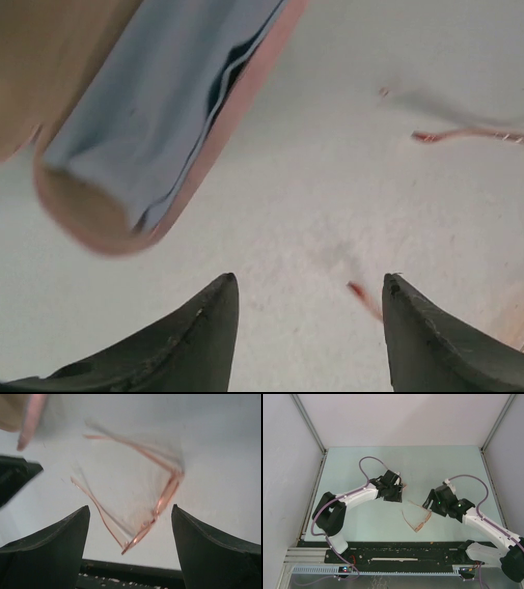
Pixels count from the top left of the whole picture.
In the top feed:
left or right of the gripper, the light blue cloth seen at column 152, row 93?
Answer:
left
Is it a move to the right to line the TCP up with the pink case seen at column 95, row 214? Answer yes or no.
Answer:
no
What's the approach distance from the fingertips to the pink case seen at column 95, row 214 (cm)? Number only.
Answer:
2.5
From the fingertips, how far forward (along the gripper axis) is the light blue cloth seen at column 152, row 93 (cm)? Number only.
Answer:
6.1
